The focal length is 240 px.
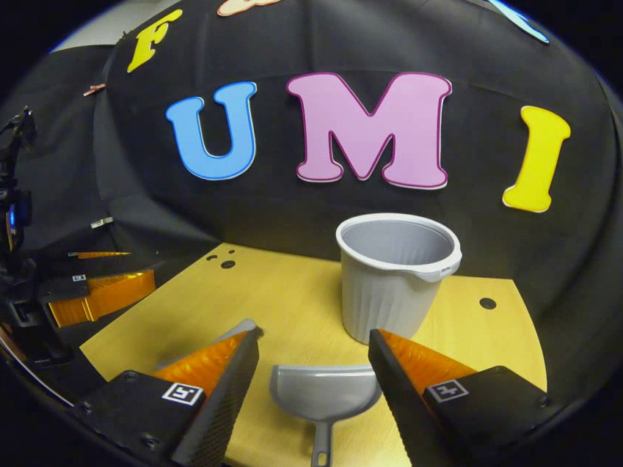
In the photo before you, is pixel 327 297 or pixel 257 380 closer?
pixel 257 380

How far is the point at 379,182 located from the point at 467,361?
1.649ft

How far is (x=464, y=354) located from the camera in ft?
1.147

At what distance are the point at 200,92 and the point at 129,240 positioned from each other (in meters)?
0.751

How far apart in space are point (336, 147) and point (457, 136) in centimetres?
28.2

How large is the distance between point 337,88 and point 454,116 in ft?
0.861

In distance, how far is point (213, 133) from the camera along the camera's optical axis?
0.580 meters

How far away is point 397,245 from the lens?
486 mm

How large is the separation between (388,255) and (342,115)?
369 mm

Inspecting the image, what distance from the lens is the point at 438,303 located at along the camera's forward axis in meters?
0.515

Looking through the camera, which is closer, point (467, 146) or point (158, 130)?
point (467, 146)

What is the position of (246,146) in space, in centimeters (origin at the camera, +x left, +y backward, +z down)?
(17.7, -58.1, -27.0)

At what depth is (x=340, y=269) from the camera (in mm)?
704

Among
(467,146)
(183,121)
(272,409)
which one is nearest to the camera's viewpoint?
(272,409)

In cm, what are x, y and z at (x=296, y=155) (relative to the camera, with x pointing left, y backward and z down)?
(3.6, -55.4, -22.2)

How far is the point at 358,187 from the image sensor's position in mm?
554

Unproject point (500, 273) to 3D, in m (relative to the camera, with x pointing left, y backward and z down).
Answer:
(-0.587, -0.544, 0.140)

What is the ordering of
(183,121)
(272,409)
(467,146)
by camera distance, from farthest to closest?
(183,121) → (467,146) → (272,409)

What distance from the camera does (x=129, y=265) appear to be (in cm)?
82.7

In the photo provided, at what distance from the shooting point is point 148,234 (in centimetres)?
81.4

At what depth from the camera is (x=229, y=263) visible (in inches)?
30.90

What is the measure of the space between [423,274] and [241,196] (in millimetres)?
587

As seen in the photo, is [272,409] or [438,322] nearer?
[272,409]
